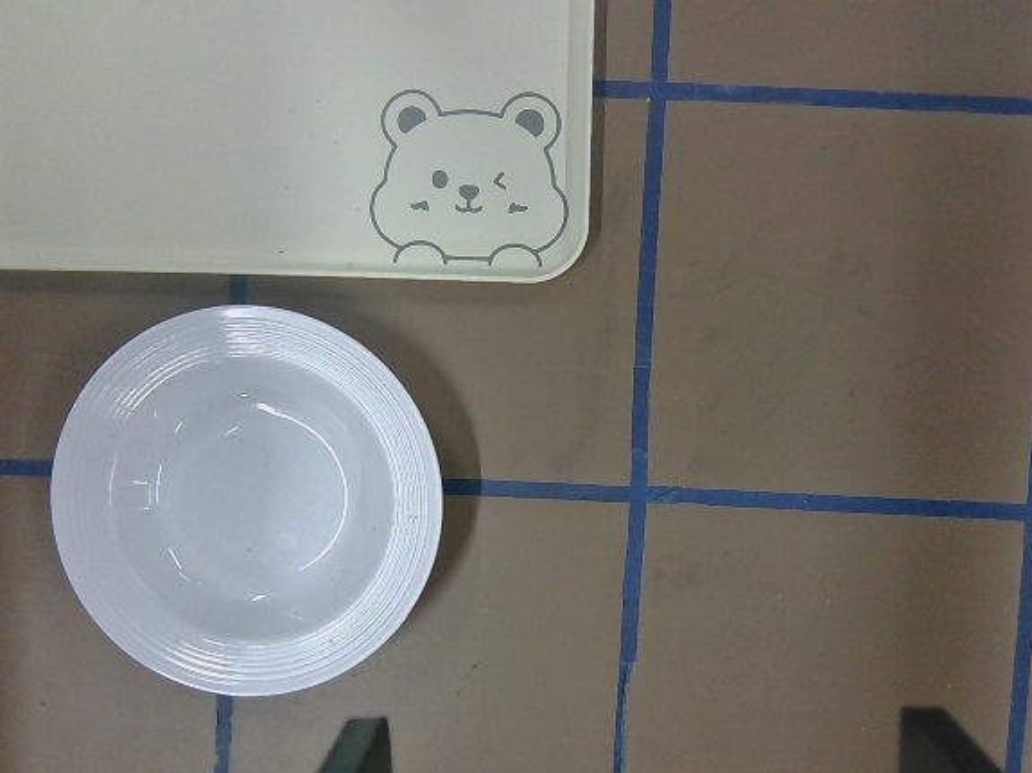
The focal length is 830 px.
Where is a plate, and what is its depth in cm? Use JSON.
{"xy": [79, 503], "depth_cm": 47.6}
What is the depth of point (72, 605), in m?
0.511
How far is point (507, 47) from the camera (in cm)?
48.9
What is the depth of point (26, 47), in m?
0.492
